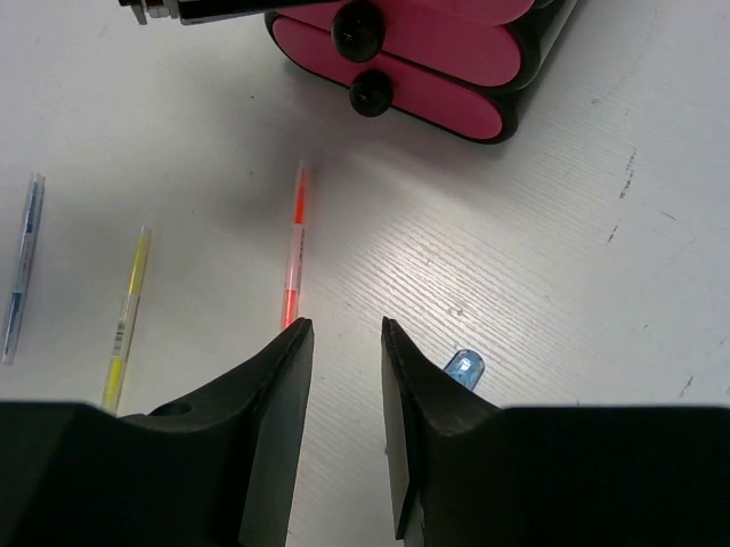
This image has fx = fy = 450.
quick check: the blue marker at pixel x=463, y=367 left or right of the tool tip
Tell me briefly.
Confirmed: right.
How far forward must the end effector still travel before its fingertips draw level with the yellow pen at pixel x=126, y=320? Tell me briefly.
Close to 3.9 in.
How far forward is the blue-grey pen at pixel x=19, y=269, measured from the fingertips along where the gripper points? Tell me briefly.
Close to 5.7 in.
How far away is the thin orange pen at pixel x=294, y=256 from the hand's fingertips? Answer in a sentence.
It's 7.0 in.
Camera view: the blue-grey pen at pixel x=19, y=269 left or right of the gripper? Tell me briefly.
Left, that's it.
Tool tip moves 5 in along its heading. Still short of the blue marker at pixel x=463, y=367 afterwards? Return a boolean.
False
